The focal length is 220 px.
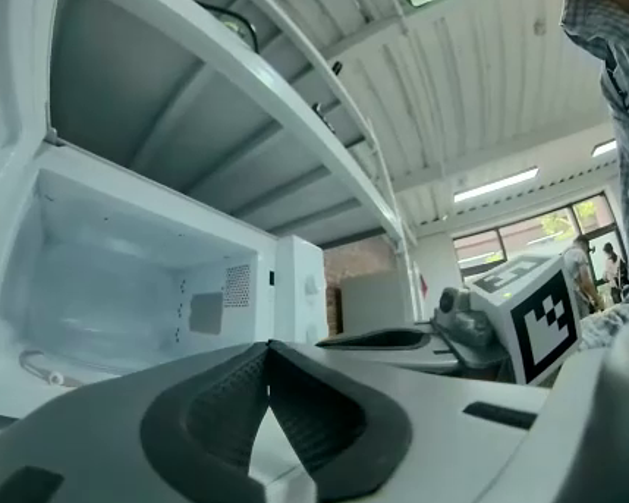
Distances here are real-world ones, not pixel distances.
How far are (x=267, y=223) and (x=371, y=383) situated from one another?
1.947ft

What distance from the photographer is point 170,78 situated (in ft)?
0.63

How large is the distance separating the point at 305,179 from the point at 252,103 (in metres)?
0.21

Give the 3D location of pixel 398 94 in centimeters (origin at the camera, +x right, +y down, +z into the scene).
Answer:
(78.6, -132.1, 166.2)

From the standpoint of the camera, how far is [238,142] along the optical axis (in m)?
0.33

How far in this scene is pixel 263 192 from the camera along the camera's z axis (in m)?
0.49

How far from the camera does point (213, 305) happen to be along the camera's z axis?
1.142ft

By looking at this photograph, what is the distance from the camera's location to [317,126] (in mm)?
316

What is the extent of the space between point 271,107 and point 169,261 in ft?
1.10

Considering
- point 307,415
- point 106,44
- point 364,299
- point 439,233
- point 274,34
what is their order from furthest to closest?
point 439,233
point 364,299
point 274,34
point 106,44
point 307,415

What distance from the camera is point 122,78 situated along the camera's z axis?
16.7cm

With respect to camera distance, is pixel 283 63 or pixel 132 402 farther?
pixel 283 63

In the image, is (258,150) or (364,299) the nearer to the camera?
(258,150)

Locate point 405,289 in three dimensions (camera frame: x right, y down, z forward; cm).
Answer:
(29.2, 12.3, 71.5)

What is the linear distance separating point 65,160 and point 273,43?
622mm

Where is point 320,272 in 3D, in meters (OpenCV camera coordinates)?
(0.011, 0.037, 0.401)

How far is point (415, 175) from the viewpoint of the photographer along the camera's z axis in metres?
2.75

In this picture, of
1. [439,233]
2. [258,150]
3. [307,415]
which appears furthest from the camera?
[439,233]

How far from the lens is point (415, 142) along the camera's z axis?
2259 mm

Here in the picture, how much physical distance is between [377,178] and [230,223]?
28.27 inches

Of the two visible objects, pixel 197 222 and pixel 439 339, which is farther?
pixel 197 222

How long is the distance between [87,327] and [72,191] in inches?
11.44

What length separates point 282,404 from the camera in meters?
0.10
